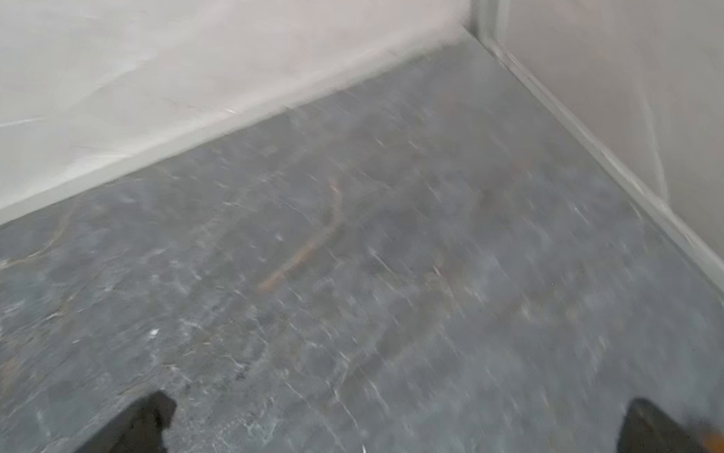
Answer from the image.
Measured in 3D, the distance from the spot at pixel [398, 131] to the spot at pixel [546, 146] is 13.7 centimetres.
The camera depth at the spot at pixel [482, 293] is 34.6 centimetres.
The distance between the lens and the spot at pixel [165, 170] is 44.9 centimetres.
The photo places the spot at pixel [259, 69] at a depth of 46.4 centimetres.
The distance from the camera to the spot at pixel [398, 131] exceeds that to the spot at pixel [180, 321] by 6.4 centimetres.
